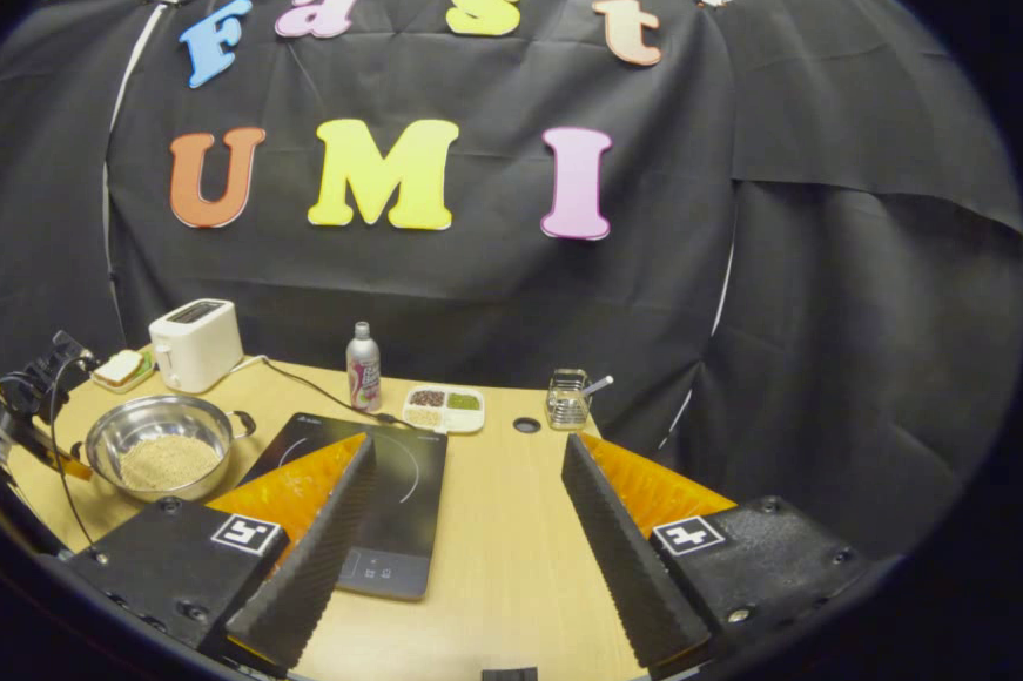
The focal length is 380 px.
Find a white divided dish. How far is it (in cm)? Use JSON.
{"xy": [441, 409], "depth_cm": 71.9}
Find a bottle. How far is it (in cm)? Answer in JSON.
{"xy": [362, 356], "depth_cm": 67.6}
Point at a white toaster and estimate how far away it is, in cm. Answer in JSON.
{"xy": [195, 336], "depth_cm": 62.2}
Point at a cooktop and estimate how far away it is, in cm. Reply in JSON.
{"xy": [388, 565], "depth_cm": 30.7}
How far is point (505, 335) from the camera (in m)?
0.929
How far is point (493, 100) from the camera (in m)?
0.814
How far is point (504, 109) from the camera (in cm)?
81.8
